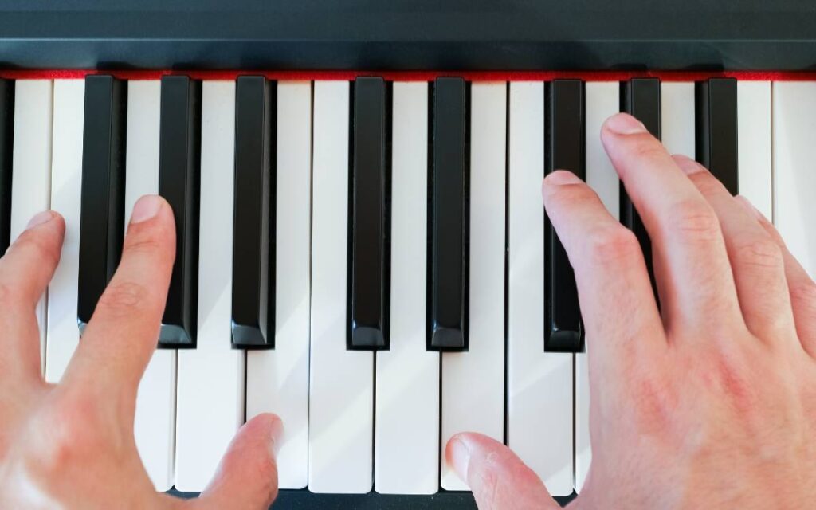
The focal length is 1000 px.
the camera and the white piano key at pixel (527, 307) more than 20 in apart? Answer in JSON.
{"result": false}
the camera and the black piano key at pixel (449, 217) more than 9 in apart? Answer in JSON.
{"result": true}
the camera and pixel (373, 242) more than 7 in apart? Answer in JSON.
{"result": true}
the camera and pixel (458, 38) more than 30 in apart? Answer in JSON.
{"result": false}
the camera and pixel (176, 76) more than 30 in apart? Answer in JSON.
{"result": false}
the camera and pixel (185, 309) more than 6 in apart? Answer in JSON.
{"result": true}
